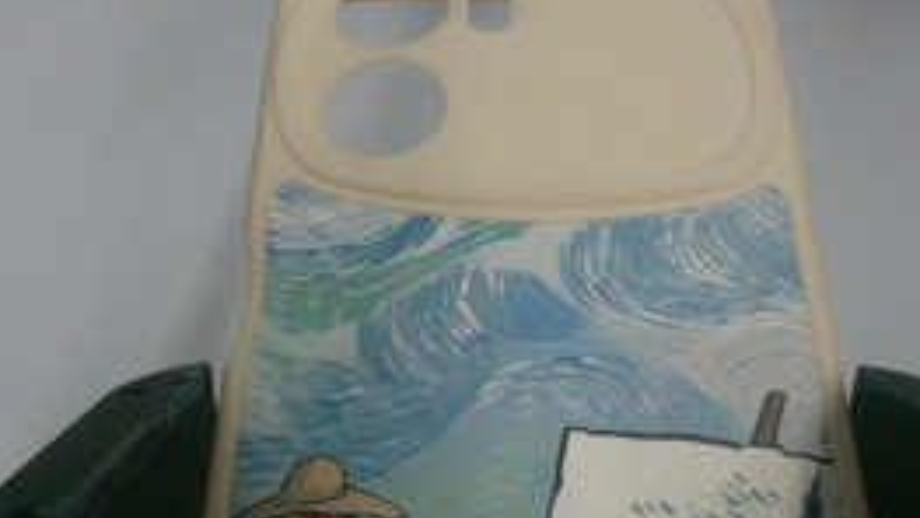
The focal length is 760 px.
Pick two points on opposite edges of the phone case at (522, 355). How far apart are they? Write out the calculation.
True size: about 6.9 cm
Opposite edges: (236, 355), (834, 355)
Size in pixels = 834 - 236 = 598 px
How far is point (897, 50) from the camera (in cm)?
26.8
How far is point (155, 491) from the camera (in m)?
0.074
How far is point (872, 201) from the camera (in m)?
0.240
